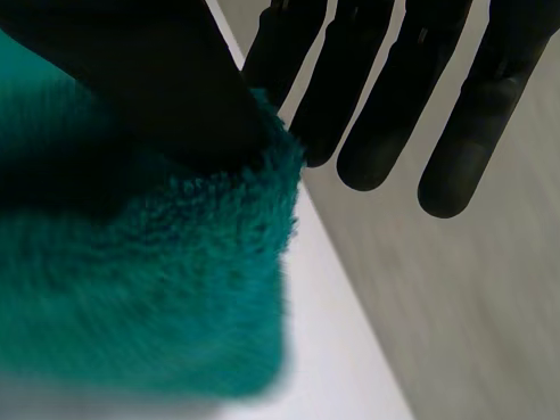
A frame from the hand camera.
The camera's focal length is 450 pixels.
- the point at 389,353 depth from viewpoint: 656 millimetres.
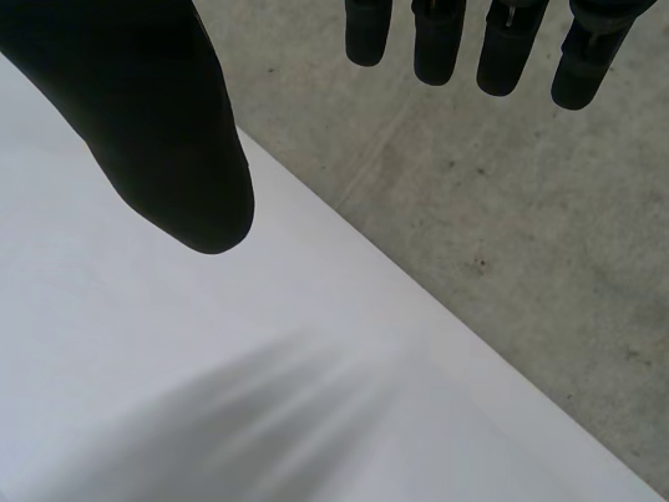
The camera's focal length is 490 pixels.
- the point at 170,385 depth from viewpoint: 267 millimetres.
